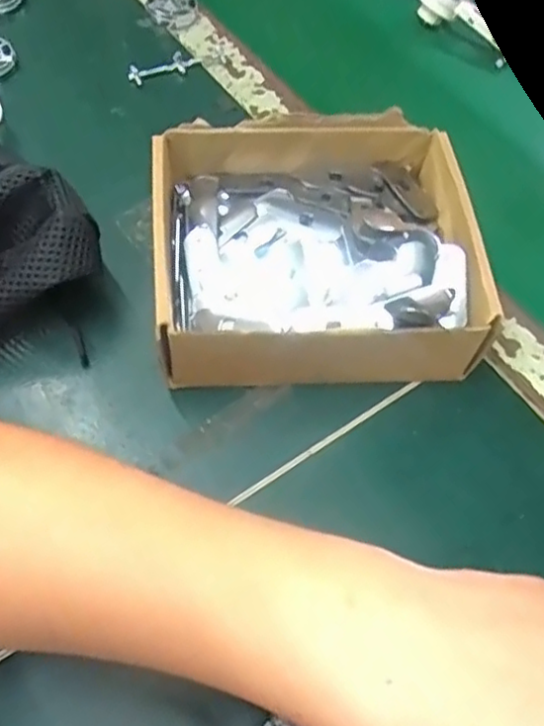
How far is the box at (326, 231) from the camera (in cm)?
38.4
